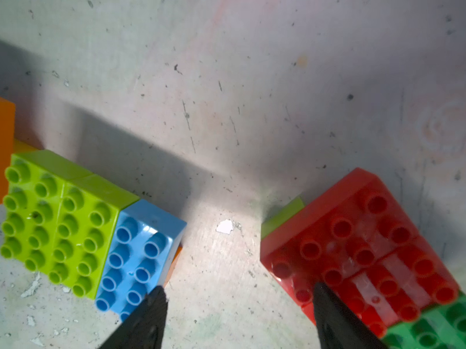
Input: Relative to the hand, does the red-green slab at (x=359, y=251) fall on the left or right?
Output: Right
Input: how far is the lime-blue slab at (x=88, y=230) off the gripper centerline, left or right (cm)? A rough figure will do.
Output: 8 cm left
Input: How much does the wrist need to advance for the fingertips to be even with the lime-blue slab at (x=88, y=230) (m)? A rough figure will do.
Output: Approx. 0.02 m
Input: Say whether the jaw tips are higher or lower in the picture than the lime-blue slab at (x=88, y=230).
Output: Lower
